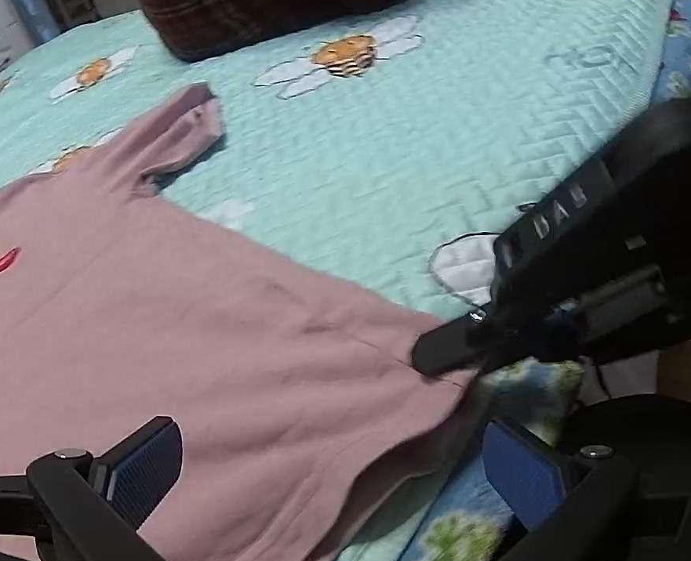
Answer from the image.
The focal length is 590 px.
### What's the camera depth reading for the mint quilt located at x=418, y=129? (in centimeters)
Around 41.5 centimetres.

### Guess how far the spot at x=423, y=81 is from the lens. (in centimeters)
Around 47.3 centimetres.

### So which is further, the spot at x=526, y=131 or the spot at x=278, y=450?
The spot at x=526, y=131.

